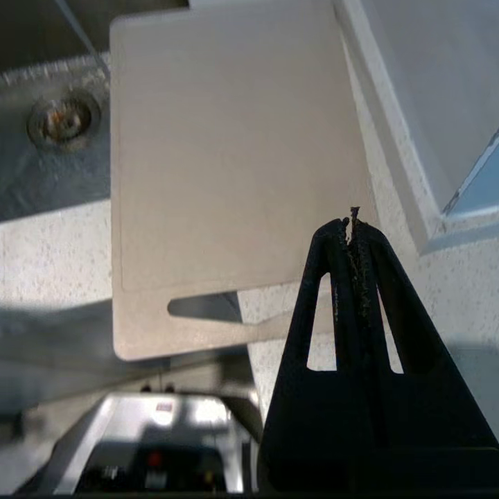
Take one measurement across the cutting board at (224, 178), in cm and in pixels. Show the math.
True span ≈ 24.7 cm
Edges: (112, 188), (366, 167)
Apparent span = √((366 - 112)² + (188 - 167)²) = 255 px
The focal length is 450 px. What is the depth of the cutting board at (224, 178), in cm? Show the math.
Distance from the camera = focal length × true span / apparent span = 450 × 24.7 / 255 = 43.6 cm
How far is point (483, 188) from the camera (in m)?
0.325
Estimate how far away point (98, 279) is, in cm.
41.6
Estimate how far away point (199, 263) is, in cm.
41.0
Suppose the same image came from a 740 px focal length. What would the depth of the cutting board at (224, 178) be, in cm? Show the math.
Distance from the camera = focal length × true span / apparent span = 740 × 24.7 / 255 = 71.7 cm
